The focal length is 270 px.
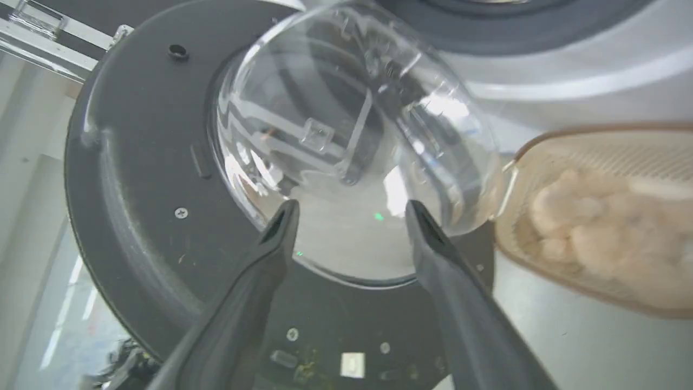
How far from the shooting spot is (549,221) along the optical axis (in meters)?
0.432

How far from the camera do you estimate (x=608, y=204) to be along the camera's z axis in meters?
0.357

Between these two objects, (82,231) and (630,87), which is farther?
(630,87)

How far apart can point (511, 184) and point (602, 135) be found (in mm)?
149

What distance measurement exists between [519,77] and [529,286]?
397 millimetres

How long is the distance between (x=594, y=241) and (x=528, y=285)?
0.190 metres

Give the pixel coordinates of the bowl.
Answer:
(335, 125)

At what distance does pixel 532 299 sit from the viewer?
1.660ft

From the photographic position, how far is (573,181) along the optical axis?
418mm

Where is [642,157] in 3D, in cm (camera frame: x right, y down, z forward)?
(45.1, -5.2, 37.9)

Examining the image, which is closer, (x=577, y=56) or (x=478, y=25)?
(x=577, y=56)

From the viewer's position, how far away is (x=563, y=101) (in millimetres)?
376

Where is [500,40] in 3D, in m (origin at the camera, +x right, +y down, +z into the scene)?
(0.205, -0.199, 0.341)

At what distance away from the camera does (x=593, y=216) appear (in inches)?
14.44

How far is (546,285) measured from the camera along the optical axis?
0.494m

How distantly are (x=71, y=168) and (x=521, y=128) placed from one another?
2.036ft

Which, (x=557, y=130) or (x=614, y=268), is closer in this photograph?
(x=614, y=268)

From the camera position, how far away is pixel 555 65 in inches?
13.05
